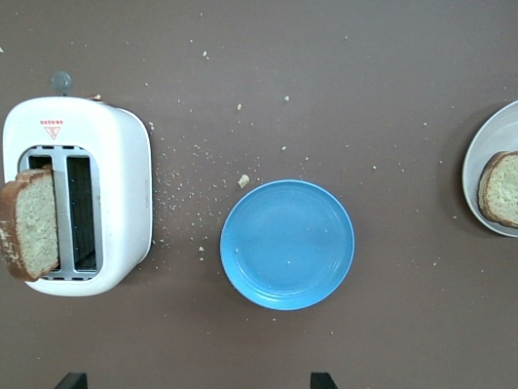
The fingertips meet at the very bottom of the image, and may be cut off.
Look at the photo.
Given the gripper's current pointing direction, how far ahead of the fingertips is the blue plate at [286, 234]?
around 40.9 cm
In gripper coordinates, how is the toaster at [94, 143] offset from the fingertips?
left: 12.6 cm; up: 14.1 cm; forward: 24.4 cm
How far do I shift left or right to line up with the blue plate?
right: 10.4 cm
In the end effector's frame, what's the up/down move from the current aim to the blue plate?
up: 3.2 cm
